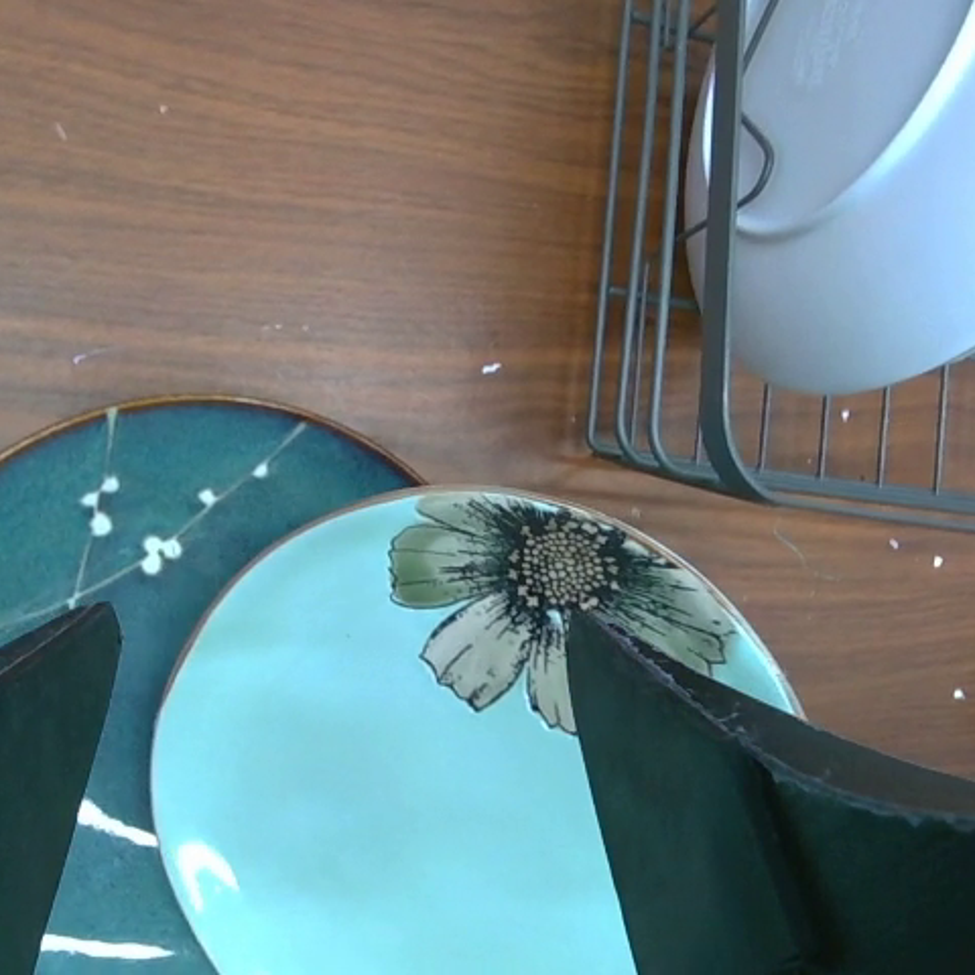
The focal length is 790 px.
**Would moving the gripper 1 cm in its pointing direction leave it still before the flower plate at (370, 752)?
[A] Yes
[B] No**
A

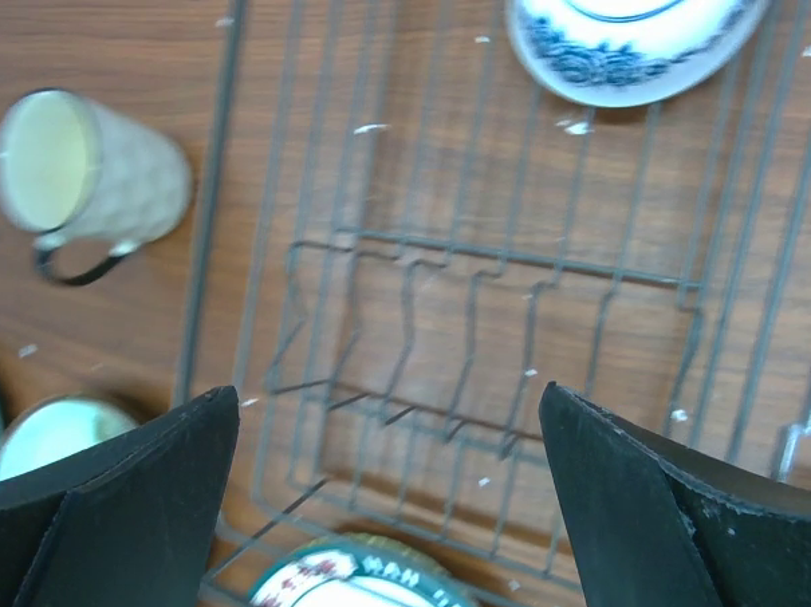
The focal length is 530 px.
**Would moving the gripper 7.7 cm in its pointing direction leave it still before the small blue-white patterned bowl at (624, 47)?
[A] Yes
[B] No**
A

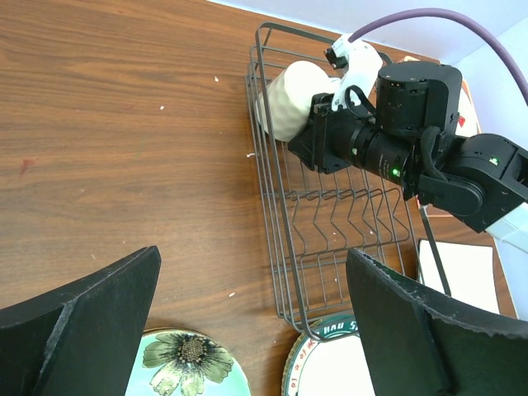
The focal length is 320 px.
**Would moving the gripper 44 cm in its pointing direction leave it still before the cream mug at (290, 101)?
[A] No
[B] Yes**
A

